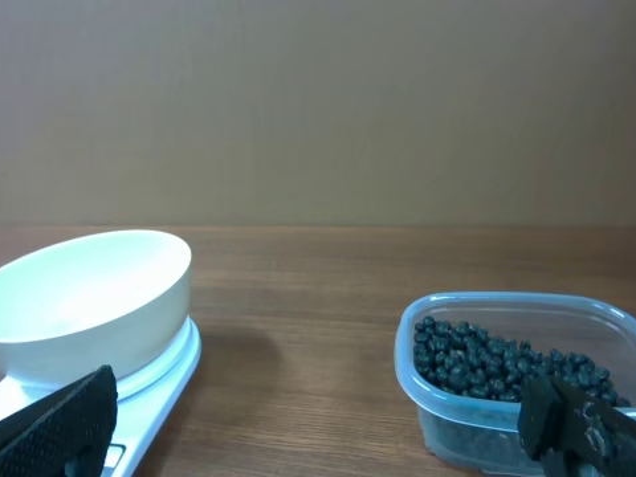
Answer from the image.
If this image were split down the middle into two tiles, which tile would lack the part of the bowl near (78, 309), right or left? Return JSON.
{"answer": "right"}
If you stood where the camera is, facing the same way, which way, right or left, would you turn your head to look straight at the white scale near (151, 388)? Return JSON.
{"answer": "left"}
